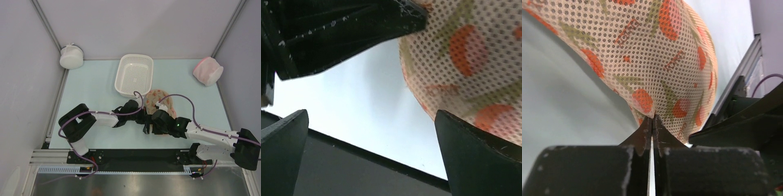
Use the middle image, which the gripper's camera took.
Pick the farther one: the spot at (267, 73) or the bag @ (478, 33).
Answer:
The bag @ (478, 33)
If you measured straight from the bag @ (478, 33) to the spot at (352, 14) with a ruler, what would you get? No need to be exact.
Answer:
Approx. 7cm
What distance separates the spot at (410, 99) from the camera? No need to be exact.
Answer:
Approx. 21cm
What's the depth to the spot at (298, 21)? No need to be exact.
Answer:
Approx. 11cm
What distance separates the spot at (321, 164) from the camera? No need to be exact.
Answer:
Approx. 28cm
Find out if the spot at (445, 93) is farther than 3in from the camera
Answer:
Yes
